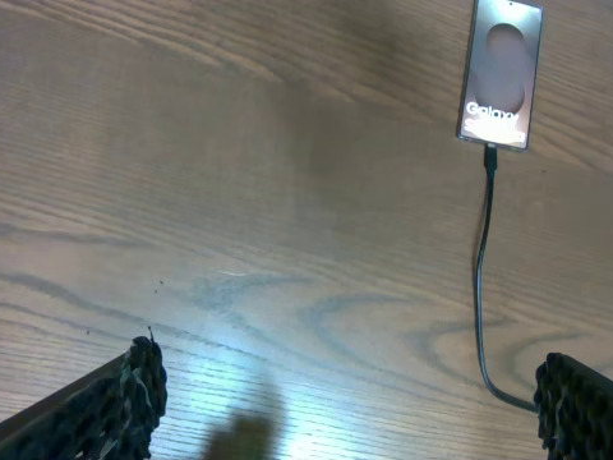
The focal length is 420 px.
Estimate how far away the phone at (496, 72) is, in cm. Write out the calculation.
Real span ≈ 7.7 cm
Endpoints: (466, 69), (536, 77)
Apparent span = √((536 − 466)² + (77 − 69)²) = 70 px
Distance from the camera = focal length × real span ÷ apparent span = 420 × 7.7 ÷ 70 = 46.2 cm
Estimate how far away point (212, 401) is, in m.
0.38
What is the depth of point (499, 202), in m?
0.43
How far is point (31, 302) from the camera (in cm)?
35.8
